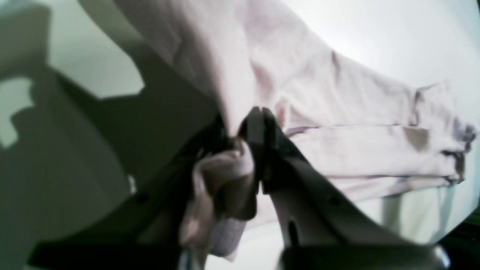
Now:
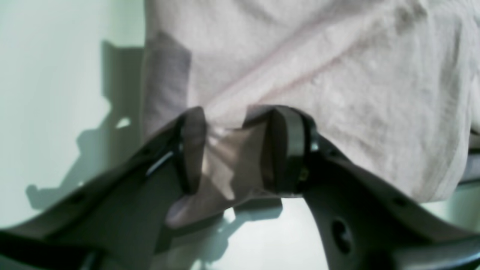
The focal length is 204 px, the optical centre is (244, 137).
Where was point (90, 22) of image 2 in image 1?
[269, 66]
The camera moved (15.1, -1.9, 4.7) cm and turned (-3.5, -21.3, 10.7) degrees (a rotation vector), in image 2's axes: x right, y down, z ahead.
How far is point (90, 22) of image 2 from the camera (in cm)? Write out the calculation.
In image 1: (269, 66)
Lens distortion: small
Without the rotation = (269, 66) rotated by (3.5, 21.3, -10.7) degrees = (337, 31)
Parallax in x = 337 - 90 = 247 px
Pixels from centre = 337 - 244 = 93 px
Depth = (focal length * move right - pixels from centre * move ahead) / parallax = (204 * 15.1 - 93 * 4.7) / 247 = (3080.4 - 437.1) / 247 = 2643.3 / 247 = 10.7 cm
